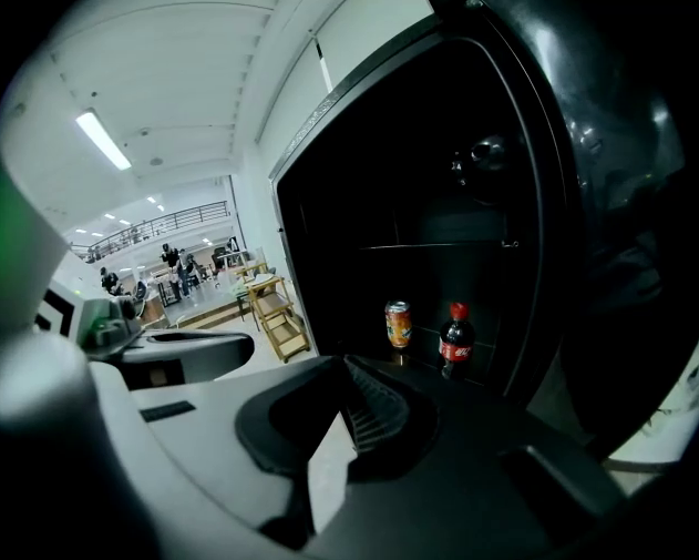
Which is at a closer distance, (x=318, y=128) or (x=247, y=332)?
(x=318, y=128)

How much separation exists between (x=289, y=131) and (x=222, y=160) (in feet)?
7.337

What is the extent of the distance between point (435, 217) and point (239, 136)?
289.0 centimetres

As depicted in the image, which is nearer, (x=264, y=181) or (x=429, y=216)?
(x=429, y=216)

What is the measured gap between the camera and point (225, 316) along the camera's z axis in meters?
2.220

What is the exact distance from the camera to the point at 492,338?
0.327 metres

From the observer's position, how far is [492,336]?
0.326 m

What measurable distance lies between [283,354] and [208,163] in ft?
11.337

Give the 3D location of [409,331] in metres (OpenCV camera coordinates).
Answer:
(0.147, 0.126, 0.390)

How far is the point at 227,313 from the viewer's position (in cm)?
228.0

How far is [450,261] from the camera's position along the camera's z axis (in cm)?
37.3

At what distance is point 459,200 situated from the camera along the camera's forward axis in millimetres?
305

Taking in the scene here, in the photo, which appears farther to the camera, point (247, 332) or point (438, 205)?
point (247, 332)

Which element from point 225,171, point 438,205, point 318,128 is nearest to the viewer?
point 318,128

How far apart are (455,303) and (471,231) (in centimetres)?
18.4

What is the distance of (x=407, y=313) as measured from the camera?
37.7 cm

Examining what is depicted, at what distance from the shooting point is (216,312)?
2256 mm

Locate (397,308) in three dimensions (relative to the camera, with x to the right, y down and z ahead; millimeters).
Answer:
(111, 67, 378)

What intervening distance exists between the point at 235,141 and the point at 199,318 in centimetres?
285.3

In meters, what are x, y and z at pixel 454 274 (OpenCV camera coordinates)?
(0.260, -0.013, 0.373)

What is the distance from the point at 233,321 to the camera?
221.5 cm

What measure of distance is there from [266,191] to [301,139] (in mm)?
2457

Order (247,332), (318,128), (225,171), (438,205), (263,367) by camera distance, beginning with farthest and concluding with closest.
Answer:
(225,171)
(247,332)
(263,367)
(438,205)
(318,128)
